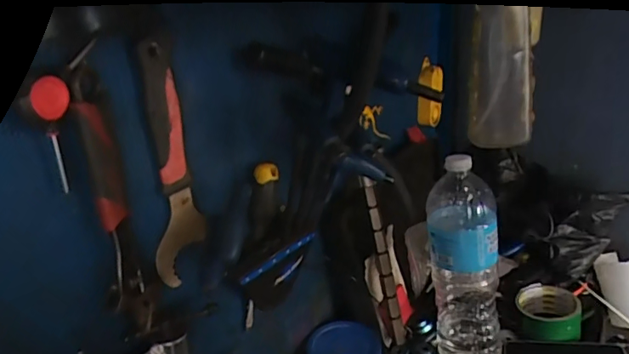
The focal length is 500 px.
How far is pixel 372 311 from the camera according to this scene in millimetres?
741

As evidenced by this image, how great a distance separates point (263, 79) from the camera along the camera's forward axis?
1.717ft

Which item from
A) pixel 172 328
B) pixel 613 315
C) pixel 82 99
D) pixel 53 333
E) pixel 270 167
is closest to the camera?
pixel 82 99

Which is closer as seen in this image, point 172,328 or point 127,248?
point 127,248

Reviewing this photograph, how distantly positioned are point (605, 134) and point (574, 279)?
331mm

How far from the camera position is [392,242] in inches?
30.74

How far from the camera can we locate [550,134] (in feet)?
2.80

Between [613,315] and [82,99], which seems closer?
[82,99]

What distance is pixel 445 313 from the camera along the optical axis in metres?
0.72

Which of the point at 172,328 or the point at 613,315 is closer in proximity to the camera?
the point at 172,328

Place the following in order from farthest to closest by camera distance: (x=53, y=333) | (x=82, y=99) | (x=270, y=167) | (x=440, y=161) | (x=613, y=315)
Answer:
(x=440, y=161) → (x=613, y=315) → (x=270, y=167) → (x=53, y=333) → (x=82, y=99)

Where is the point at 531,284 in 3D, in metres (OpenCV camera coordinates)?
(0.340, 0.168, 0.779)

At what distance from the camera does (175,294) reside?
0.51 metres

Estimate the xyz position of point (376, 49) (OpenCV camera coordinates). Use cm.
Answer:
(5.2, -10.8, 42.3)

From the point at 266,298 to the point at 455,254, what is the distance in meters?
0.24

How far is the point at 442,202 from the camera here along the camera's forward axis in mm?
675

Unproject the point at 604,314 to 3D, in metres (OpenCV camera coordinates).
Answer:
(0.468, 0.221, 0.803)

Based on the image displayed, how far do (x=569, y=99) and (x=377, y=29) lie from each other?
0.54 metres

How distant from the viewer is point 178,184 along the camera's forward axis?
1.593ft

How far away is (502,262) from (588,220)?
15.5 cm

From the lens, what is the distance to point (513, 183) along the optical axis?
0.93 m

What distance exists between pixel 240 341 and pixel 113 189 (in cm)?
28.8

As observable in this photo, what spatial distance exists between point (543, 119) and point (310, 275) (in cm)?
44.5
